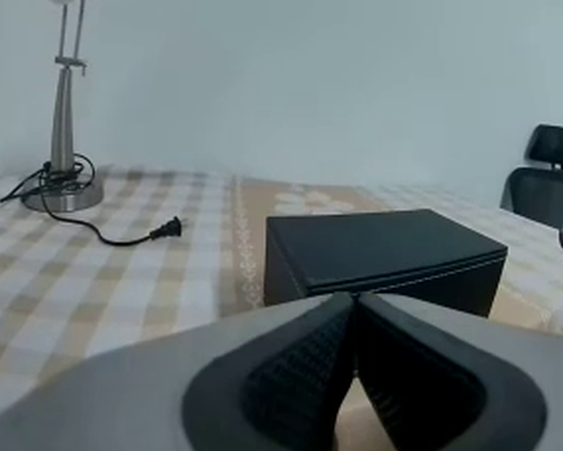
(1) Could you work out the distance between the box at [378, 257] and the spot at [272, 296]? Measure in centimeters. Reply in plain English.
Solution: The real-world distance between the box at [378, 257] and the spot at [272, 296] is approximately 10.3 cm.
(2) Is the spot at [272, 296] located more distant from the camera compared to the spot at [491, 8]? Yes or no?
Solution: No.
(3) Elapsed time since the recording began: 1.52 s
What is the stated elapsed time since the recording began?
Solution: 1.52 s
(4) What depth does the camera see the box at [378, 257] at? Measure in centimeters. Reply in plain English.
Solution: The depth of the box at [378, 257] is 22.3 cm.
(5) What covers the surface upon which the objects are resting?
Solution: A checkered tablecloth
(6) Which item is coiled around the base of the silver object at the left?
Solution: A black power cord
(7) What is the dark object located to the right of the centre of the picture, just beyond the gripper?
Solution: A black box
